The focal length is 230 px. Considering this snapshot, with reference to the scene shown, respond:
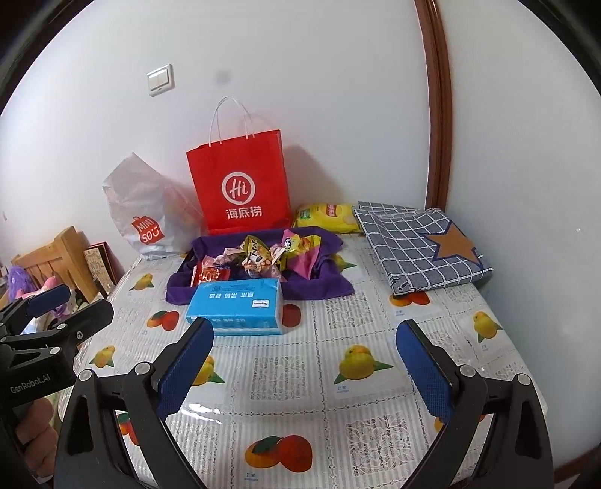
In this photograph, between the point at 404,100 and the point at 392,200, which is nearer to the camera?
the point at 404,100

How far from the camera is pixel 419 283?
1.296ft

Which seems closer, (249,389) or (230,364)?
(249,389)

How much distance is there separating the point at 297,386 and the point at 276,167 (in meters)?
0.437

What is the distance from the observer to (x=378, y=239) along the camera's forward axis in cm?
49.2

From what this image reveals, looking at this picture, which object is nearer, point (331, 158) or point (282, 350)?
point (282, 350)

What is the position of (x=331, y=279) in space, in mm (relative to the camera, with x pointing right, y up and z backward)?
(48, -43, -423)

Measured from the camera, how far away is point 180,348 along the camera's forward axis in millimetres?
79

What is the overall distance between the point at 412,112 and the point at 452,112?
0.124m

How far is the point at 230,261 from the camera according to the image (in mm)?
473

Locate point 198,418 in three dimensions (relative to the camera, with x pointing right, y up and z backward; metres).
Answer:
(-0.150, -0.227, -0.239)

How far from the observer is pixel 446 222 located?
0.548 metres

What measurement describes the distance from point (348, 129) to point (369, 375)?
0.592 metres

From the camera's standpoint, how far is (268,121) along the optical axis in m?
0.547

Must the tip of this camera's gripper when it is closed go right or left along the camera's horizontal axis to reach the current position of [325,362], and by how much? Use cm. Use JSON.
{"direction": "right", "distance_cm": 2.8}

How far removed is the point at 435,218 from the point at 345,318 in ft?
1.340

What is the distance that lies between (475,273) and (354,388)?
352mm

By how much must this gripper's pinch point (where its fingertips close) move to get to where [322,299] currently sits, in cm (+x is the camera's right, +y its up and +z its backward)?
(3.1, -4.3, -29.3)

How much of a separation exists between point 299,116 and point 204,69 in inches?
12.48

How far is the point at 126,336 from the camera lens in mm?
356

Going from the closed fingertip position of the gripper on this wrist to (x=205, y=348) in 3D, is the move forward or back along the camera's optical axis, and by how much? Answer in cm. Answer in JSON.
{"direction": "back", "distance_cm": 3.1}

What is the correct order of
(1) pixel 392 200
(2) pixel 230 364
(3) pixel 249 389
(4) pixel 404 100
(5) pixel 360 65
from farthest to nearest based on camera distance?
(1) pixel 392 200 > (4) pixel 404 100 > (5) pixel 360 65 > (2) pixel 230 364 > (3) pixel 249 389

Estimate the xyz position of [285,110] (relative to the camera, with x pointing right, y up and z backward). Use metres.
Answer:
(-0.053, 0.390, -0.533)

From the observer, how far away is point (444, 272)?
405 mm

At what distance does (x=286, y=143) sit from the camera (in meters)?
0.586

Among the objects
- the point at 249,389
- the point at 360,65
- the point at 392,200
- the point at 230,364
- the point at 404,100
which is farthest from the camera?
the point at 392,200

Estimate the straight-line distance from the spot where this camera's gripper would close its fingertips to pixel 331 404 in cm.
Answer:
20.5
